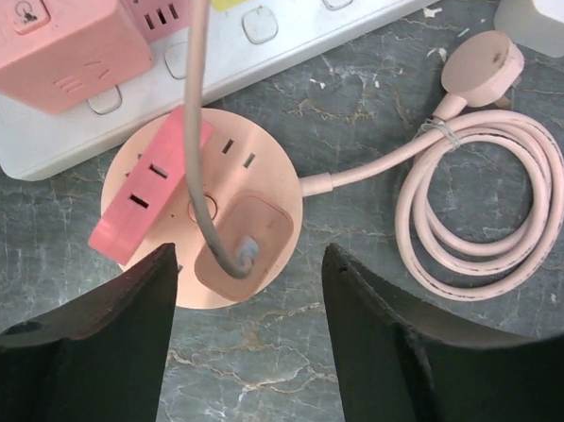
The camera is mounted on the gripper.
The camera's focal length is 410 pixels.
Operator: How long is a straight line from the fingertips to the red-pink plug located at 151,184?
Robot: approx 43 millimetres
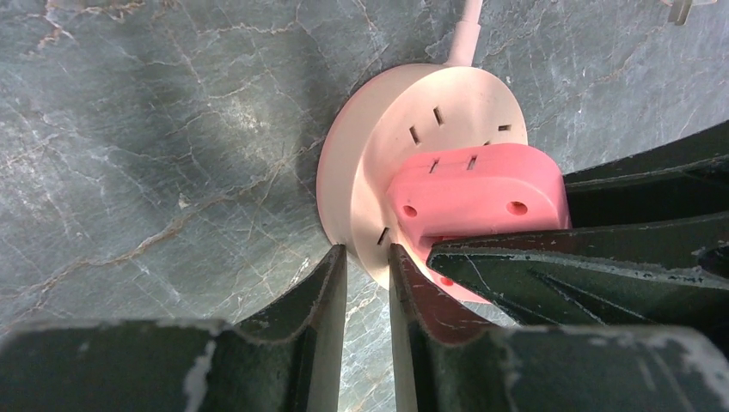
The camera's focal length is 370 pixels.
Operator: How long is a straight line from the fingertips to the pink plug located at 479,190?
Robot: approx 58 millimetres
